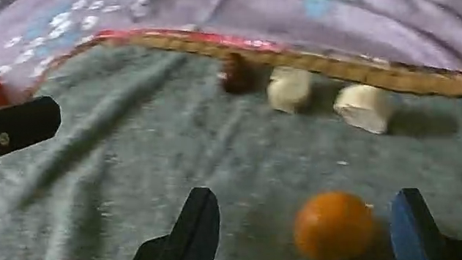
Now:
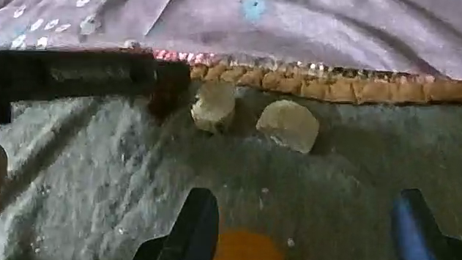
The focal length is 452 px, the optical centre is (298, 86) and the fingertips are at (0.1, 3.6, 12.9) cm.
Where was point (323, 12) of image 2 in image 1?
[379, 15]
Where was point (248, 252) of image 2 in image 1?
[349, 209]
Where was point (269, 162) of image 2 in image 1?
[343, 139]
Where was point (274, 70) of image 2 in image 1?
[341, 61]
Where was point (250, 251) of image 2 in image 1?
[351, 208]
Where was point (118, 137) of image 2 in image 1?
[189, 111]
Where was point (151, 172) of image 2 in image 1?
[228, 144]
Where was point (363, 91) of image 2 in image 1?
[424, 84]
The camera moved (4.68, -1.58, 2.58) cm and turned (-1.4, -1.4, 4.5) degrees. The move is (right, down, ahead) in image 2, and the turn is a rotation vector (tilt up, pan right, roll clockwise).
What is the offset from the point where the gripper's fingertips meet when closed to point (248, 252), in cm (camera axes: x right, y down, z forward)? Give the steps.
Same point in image 1: (349, 209)
Lens distortion: small
Corrected for the turn = (349, 209) rotated by (1.4, 1.4, -4.5) degrees = (369, 193)
Parallax in x = 369 - 248 = 121 px
Pixels from centre = 369 - 298 = 71 px
Depth = (focal length * move right - pixels from centre * move ahead) / parallax = (452 * 4.68 - 71 * 2.58) / 121 = (2115.36 - 183.18) / 121 = 1932.18 / 121 = 16.0 cm
Right of the camera ~ -1.9 cm
Down from the camera ~ 6.2 cm
Offset = (right, down, depth) - fingertips = (-1.9, 6.2, 16.0) - (0.1, 3.6, 12.9) = (-2.0, 2.6, 3.1) cm
Between the fingers? no
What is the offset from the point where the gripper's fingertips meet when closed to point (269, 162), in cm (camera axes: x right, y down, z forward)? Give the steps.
Same point in image 1: (343, 139)
Lens distortion: small
Corrected for the turn = (343, 139) rotated by (1.4, 1.4, -4.5) degrees = (358, 124)
Parallax in x = 358 - 269 = 89 px
Pixels from centre = 358 - 298 = 60 px
Depth = (focal length * move right - pixels from centre * move ahead) / parallax = (452 * 4.68 - 60 * 2.58) / 89 = (2115.36 - 154.8) / 89 = 1960.56 / 89 = 22.0 cm
Right of the camera = (x - centre x) * depth / focal length = (269 - 298) * 22.0 / 452 = -1.4 cm
Down from the camera = (y - centre y) * depth / focal length = (162 - 86) * 22.0 / 452 = 3.7 cm
Offset = (right, down, depth) - fingertips = (-1.4, 3.7, 22.0) - (0.1, 3.6, 12.9) = (-1.5, 0.1, 9.1) cm
Between the fingers? no
